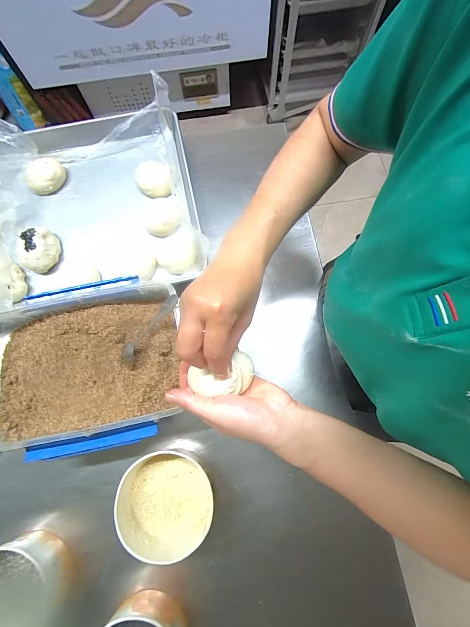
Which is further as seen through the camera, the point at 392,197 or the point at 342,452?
the point at 342,452

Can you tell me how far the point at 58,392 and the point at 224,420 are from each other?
326 millimetres

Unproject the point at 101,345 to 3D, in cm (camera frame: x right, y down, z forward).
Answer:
(-21.4, 5.1, 45.2)

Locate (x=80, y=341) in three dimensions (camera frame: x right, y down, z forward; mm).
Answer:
(-251, 45, 457)

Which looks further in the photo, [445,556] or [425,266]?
[445,556]

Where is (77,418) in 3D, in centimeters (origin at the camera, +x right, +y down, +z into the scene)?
(-23.2, 15.4, 41.6)

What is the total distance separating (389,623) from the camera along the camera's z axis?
1.278 feet

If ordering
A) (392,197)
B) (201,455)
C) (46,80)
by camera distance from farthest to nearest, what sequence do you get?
(46,80) → (201,455) → (392,197)

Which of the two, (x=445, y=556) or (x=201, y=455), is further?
(x=201, y=455)

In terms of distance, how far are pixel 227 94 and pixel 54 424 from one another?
5.811 feet

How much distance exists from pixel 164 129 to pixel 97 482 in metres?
0.68

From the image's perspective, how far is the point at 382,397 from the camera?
0.29m

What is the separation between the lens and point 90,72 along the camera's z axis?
4.535 ft

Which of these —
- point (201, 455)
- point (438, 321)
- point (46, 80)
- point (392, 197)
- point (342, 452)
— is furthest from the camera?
point (46, 80)

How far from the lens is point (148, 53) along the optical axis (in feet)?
4.30

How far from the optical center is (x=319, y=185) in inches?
12.89

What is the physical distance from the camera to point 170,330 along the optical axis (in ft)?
1.49

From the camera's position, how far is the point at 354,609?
401 mm

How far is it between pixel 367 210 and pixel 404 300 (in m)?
1.50

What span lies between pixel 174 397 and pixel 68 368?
0.27 m

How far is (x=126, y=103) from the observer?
161.3cm

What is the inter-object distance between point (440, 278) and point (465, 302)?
0.068ft

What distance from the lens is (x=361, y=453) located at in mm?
268
